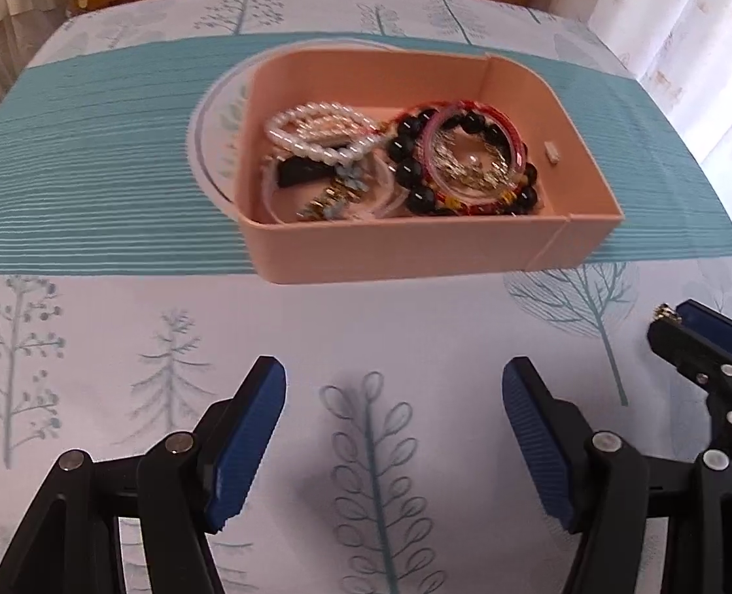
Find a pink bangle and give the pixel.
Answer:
(474, 149)

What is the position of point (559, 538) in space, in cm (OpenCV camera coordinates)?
(8.4, 11.3, 14.4)

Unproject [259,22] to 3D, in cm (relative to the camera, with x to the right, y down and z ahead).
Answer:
(-10.1, -24.1, 29.0)

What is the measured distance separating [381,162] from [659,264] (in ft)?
0.639

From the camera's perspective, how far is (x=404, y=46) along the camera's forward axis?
0.948 feet

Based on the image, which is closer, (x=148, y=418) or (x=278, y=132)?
(x=148, y=418)

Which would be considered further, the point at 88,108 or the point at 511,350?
the point at 88,108

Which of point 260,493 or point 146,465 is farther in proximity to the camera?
point 260,493

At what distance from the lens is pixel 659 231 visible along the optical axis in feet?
0.751

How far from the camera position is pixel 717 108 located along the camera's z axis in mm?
314

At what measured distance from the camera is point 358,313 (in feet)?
0.605

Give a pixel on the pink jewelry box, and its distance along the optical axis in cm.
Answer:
(405, 246), 16.8 cm

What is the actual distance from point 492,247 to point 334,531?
141 mm

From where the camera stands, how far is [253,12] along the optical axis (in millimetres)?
298

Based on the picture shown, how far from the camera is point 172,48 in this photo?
10.48 inches

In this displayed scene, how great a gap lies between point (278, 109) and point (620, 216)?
0.654ft

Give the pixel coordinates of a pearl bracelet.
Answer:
(320,132)

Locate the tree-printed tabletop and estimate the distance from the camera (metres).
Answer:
[78,364], 0.157 metres

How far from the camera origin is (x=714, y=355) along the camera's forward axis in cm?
12.2

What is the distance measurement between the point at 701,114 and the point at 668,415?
1.487ft

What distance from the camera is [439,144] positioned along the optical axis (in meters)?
0.211
